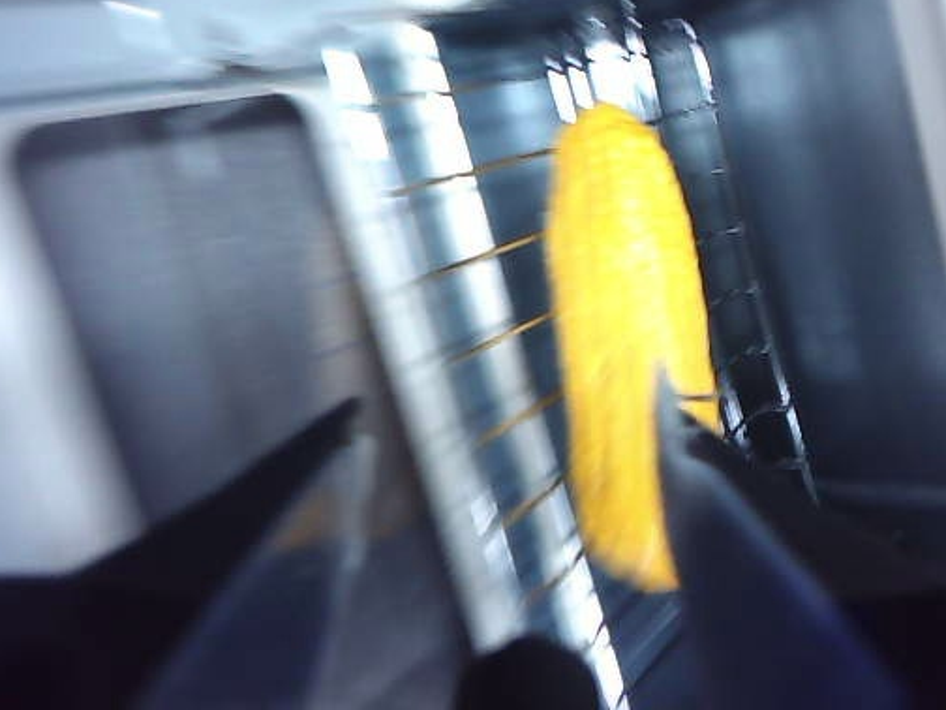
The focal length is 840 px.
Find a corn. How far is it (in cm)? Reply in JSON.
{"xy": [627, 297], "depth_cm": 23.1}
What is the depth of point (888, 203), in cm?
34.9
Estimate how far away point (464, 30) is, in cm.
28.4
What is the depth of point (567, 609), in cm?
29.4
